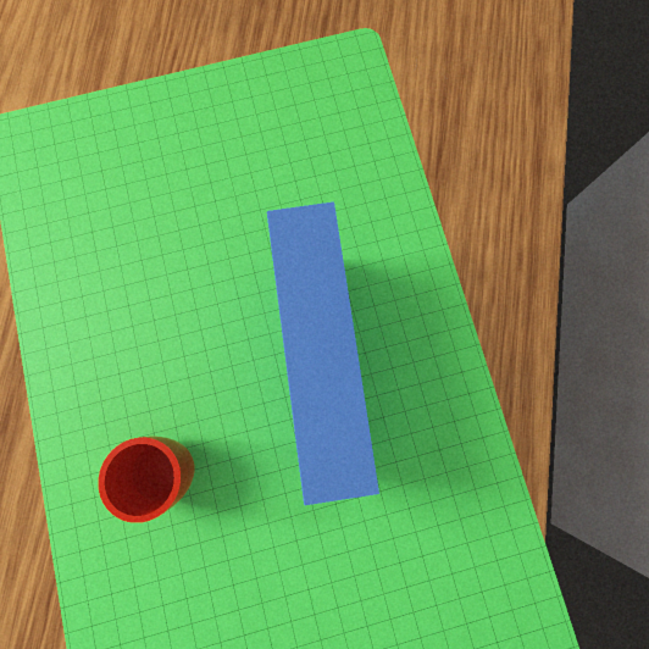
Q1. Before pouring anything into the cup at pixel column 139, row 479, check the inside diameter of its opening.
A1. 0.04 meters

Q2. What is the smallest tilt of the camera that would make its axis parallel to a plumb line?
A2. 11°

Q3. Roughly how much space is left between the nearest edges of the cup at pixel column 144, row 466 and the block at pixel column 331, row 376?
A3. 0.07 meters

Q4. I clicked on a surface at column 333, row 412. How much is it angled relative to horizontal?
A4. 0°

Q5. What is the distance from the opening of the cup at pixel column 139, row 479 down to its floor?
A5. 0.04 meters

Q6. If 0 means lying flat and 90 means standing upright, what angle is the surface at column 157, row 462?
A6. 0°

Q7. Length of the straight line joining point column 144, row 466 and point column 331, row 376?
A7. 0.17 meters

